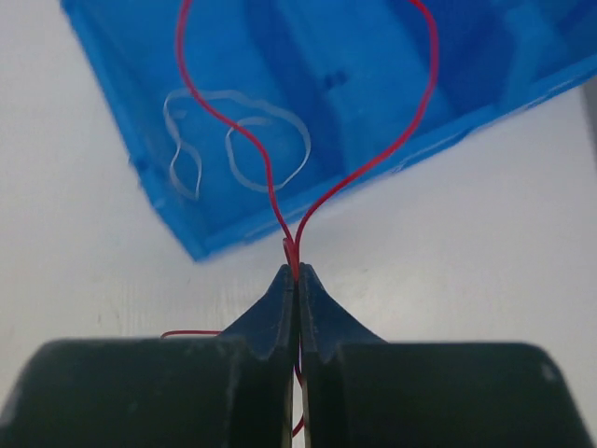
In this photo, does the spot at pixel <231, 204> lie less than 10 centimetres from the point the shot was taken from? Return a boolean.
false
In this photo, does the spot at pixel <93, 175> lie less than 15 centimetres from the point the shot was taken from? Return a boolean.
false
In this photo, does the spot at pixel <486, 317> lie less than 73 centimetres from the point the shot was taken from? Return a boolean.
true
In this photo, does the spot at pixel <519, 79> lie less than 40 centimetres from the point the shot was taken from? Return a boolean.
true
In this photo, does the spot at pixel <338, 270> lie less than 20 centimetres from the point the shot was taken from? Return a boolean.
false
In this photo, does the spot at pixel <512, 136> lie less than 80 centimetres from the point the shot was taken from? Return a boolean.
true
